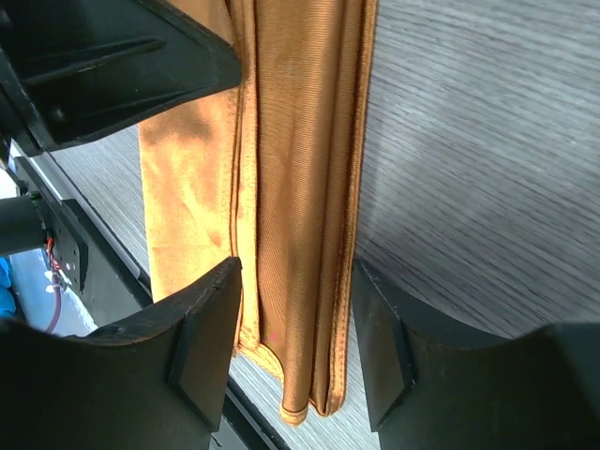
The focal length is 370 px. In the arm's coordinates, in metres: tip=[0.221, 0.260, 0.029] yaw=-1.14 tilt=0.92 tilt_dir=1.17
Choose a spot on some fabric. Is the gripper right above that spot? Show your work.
Fabric: at (250, 166)
Spot straight below the gripper: (301, 266)
Offset right in the image ≈ -0.042 m
Offset up in the image ≈ 0.038 m
Image right, in the arm's axes = (cos(yaw), sin(yaw)) = (cos(-1.14), sin(-1.14)) = (0.418, -0.909)
Image up, in the arm's axes = (-sin(yaw), cos(yaw)) = (0.909, 0.418)
Move = offset right * image right + offset up * image up = -0.042 * (0.418, -0.909) + 0.038 * (0.909, 0.418) = (0.017, 0.054) m
Goal = tip + move = (0.221, 0.260) + (0.017, 0.054) = (0.238, 0.314) m
Distance to move = sqrt(0.017^2 + 0.054^2) = 0.057 m
Lined up (within 0.02 m)? 0.057 >= 0.02, so no
